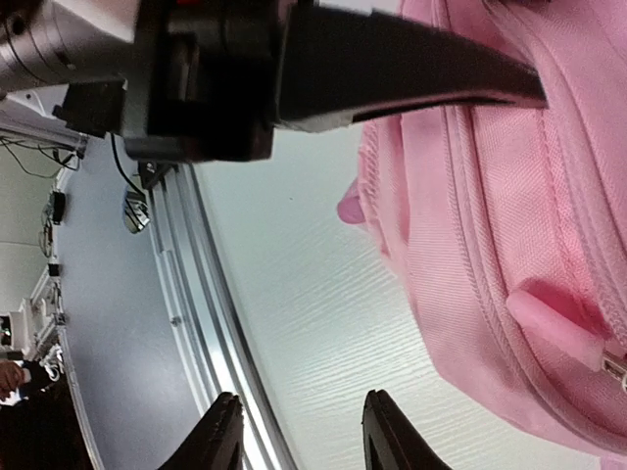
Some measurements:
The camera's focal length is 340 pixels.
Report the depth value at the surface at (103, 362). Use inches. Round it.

around 19 inches

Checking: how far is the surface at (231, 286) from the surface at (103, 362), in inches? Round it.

around 14 inches

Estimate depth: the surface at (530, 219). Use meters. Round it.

around 0.08 meters

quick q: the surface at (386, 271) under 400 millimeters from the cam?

yes

